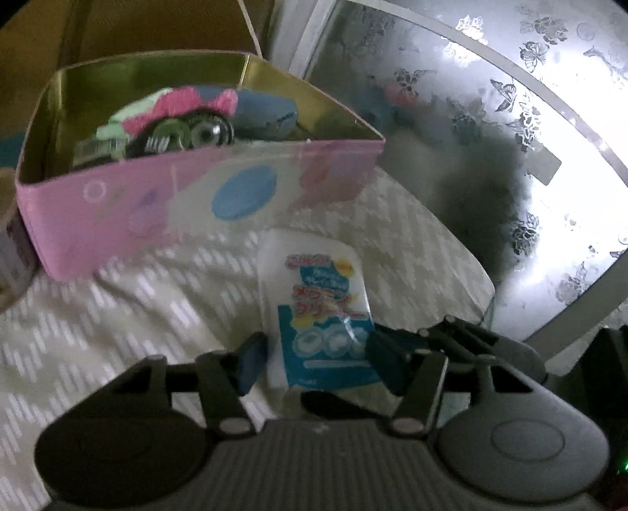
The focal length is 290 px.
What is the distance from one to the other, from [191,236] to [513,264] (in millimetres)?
481

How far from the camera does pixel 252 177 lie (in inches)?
7.12

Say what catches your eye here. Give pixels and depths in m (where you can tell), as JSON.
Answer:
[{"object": "frosted window", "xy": [510, 137]}, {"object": "jar", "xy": [11, 267]}, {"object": "white sponge pack", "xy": [318, 298], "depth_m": 0.159}, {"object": "pink tin", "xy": [117, 220], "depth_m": 0.132}]

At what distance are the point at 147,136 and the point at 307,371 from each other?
0.19m

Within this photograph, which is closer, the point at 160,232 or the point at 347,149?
the point at 160,232

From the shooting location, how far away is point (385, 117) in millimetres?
475

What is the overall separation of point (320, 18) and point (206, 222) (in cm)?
53.3

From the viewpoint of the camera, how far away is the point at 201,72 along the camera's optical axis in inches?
13.27

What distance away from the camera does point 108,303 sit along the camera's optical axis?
0.440 ft

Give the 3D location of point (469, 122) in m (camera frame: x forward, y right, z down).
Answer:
(0.381, 0.236, -0.234)

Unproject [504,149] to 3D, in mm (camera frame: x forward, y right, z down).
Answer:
(362, 284, -185)

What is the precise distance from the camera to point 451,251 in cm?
31.8

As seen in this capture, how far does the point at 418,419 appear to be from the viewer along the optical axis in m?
0.06

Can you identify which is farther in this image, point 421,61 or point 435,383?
point 421,61

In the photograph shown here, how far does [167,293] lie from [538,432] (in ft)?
0.59

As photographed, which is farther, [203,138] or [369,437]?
[203,138]

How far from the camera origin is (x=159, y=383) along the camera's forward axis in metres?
0.07

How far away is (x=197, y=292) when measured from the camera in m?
0.16
